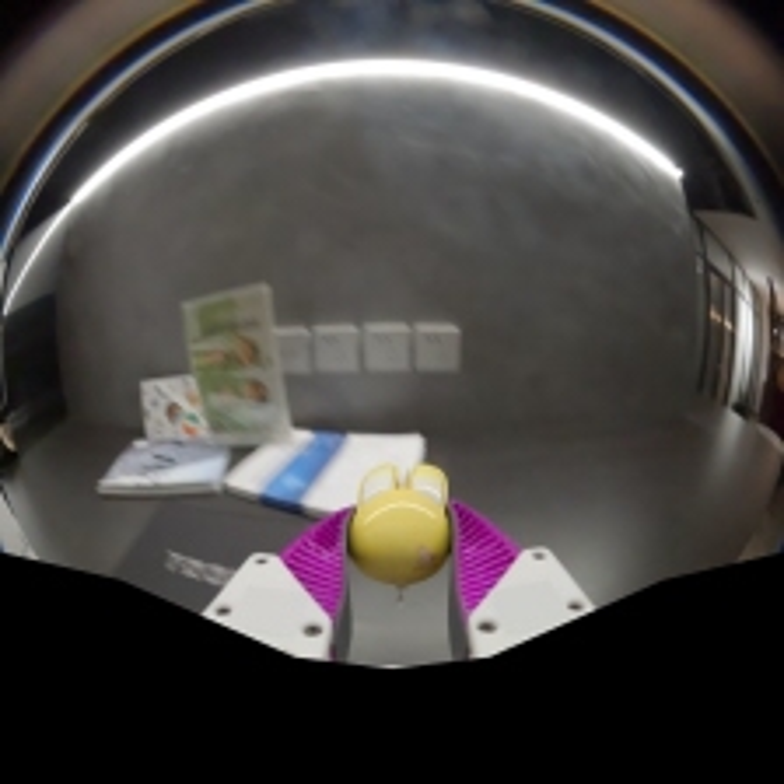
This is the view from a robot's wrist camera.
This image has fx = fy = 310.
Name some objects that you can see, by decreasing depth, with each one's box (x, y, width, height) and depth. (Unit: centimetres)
white wall socket: [413, 322, 49, 49]; 61.0 cm
white wall socket: [364, 322, 49, 49]; 60.8 cm
white wall socket: [312, 326, 48, 48]; 60.6 cm
white wall socket: [276, 326, 36, 48]; 60.1 cm
small white illustrated card: [140, 374, 70, 67]; 59.4 cm
green picture book: [182, 284, 108, 160]; 52.0 cm
white and blue towel: [224, 430, 203, 88]; 47.2 cm

